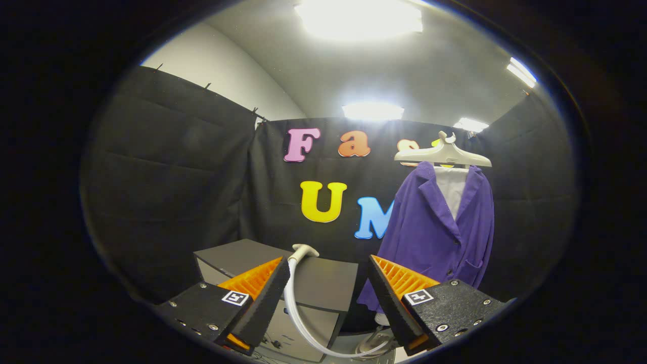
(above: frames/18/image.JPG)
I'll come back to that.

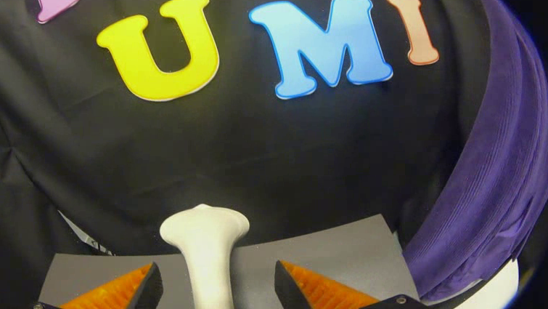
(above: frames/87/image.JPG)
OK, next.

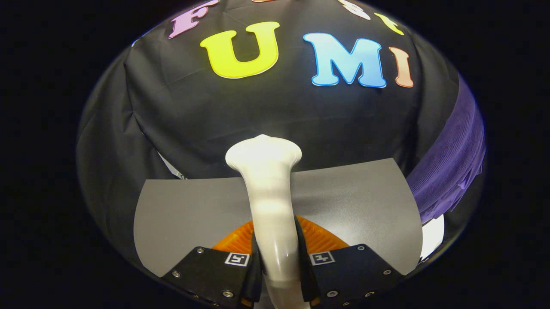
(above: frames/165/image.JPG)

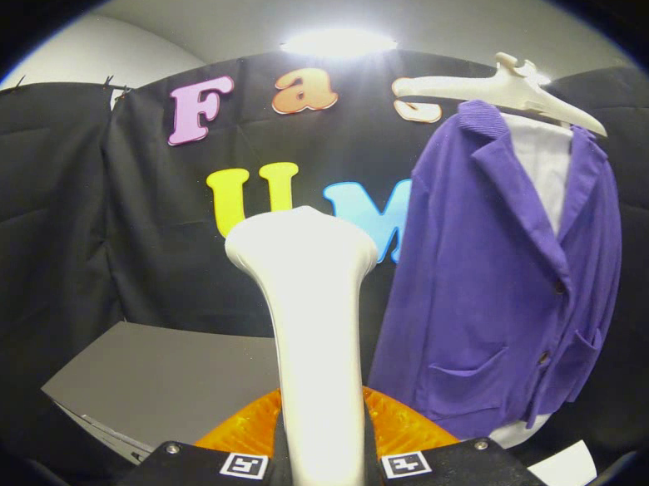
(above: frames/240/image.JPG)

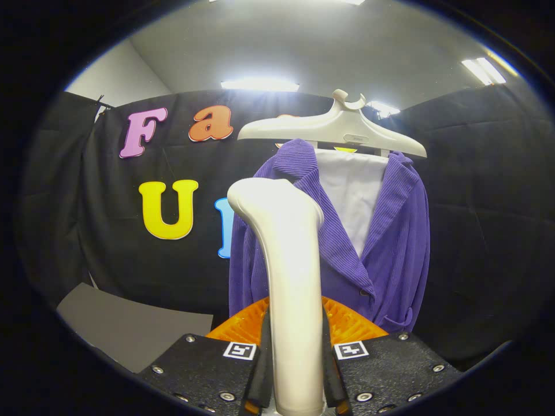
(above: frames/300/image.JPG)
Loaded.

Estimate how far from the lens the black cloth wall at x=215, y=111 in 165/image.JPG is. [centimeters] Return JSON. {"estimate_cm": 53.4}
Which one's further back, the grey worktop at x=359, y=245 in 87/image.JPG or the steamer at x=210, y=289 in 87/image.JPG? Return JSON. {"estimate": "grey worktop"}
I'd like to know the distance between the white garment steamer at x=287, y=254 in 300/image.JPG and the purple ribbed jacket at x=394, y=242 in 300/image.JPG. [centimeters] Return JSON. {"estimate_cm": 25.9}
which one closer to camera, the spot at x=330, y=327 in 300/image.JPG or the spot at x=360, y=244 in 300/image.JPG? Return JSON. {"estimate": "spot at x=330, y=327 in 300/image.JPG"}
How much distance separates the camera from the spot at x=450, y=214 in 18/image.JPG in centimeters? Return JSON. {"estimate_cm": 39.7}
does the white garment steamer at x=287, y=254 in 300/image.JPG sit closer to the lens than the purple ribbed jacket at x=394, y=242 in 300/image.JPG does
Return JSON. {"estimate": true}
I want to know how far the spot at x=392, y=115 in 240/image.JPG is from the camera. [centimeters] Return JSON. {"estimate_cm": 83.1}
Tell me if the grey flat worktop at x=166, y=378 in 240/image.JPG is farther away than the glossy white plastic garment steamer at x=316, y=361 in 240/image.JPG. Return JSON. {"estimate": true}
